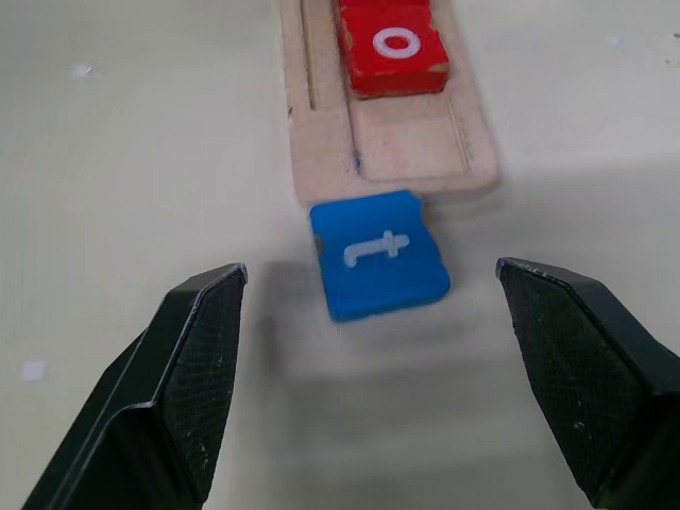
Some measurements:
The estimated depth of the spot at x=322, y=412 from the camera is 3.9 inches.
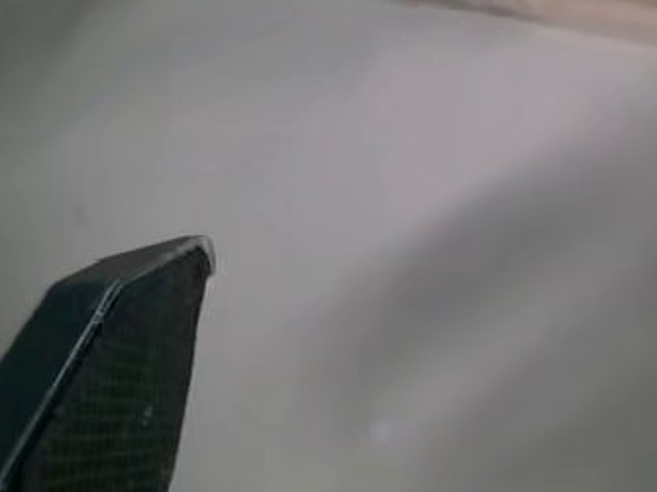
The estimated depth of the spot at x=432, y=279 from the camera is 7.2 inches.
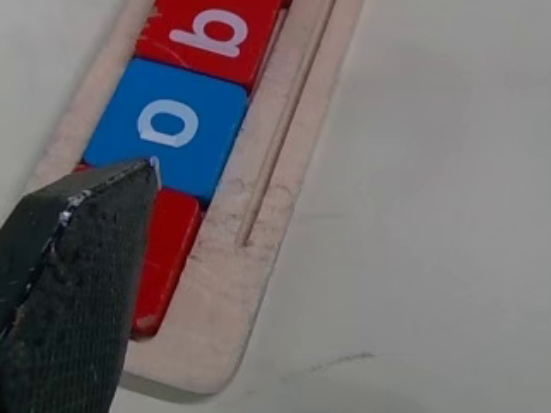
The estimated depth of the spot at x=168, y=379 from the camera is 5.5 inches.
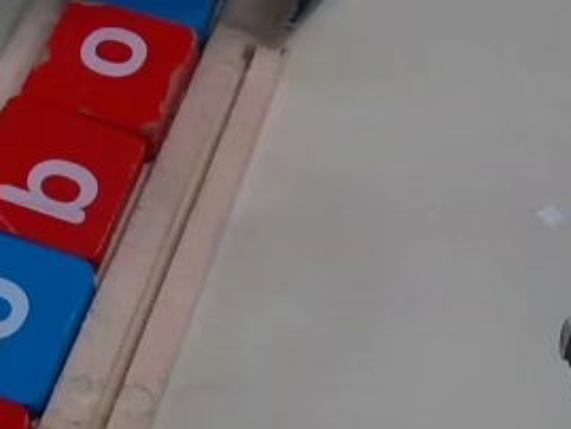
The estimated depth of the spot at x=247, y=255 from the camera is 6.5 inches.
